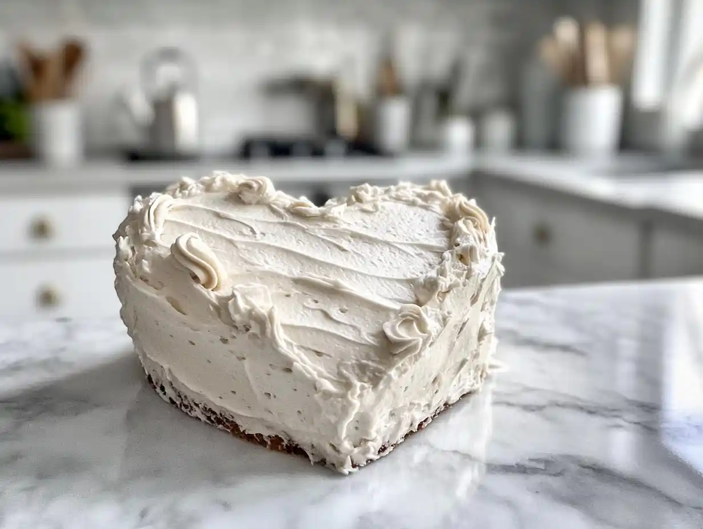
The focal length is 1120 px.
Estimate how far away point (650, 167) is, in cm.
262.4
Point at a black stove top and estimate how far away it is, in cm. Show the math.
Position in the image: (303, 149)
Endpoints: (240, 149), (387, 154)
Apparent span = √((387 - 240)² + (154 - 149)²) = 147 px
True span ≈ 34.6 cm
Distance from the camera = focal length × true span / apparent span = 1120 × 34.6 / 147 = 263.6 cm
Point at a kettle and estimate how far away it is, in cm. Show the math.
Position in the image: (166, 104)
Endpoints: (163, 48), (170, 154)
Apparent span = √((170 - 163)² + (154 - 48)²) = 106 px
True span ≈ 25.8 cm
Distance from the camera = focal length × true span / apparent span = 1120 × 25.8 / 106 = 272.6 cm
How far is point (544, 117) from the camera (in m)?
3.028
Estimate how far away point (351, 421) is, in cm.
105.6
